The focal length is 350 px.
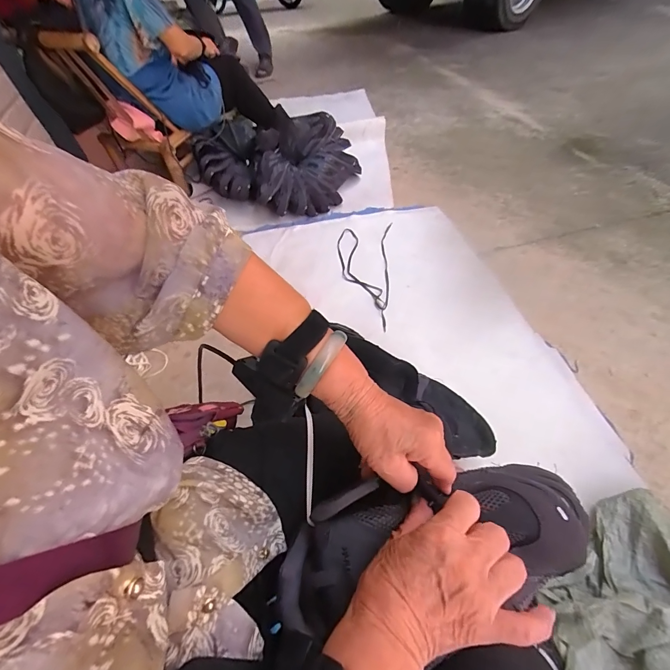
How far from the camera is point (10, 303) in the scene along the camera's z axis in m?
0.15

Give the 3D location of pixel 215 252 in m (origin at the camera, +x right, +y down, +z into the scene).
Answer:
(-0.091, -0.063, 0.270)

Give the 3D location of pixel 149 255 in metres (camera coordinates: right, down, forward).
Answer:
(-0.125, -0.053, 0.239)

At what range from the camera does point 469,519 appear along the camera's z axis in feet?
0.84

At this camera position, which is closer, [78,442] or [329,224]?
[78,442]

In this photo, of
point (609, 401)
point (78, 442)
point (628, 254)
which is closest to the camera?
point (78, 442)

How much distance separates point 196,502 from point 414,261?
3.395 feet

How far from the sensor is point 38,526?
0.15 m

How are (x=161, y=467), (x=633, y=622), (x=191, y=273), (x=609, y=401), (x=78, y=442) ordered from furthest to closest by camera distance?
(x=609, y=401) > (x=633, y=622) > (x=191, y=273) > (x=161, y=467) > (x=78, y=442)

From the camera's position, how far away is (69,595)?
0.15m

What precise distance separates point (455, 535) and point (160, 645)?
0.18m

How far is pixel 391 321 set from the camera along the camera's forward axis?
1.07 metres

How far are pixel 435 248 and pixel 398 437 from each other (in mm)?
1021

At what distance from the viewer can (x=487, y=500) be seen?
0.30m

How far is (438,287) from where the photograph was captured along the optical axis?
1.10m

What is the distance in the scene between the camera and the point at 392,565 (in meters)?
0.25

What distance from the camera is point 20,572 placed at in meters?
0.14

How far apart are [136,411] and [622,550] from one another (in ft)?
2.81

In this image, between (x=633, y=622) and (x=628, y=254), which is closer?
(x=633, y=622)

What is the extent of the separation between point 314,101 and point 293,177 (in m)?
1.20

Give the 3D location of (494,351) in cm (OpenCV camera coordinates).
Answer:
(42.2, 4.3, 93.6)

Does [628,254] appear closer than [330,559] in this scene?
No

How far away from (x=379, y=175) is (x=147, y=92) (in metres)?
0.95
